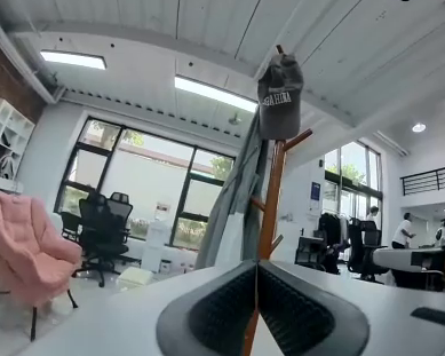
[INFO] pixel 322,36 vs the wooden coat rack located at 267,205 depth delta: 0.81 meters
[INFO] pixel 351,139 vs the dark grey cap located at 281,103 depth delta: 1.89 meters
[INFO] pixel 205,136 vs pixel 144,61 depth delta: 1.50 meters
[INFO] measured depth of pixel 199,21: 1.47 meters
